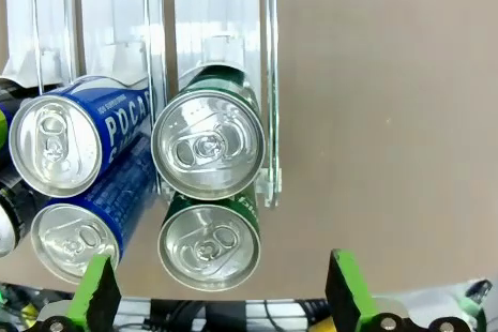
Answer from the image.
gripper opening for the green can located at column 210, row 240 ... 5.1 centimeters
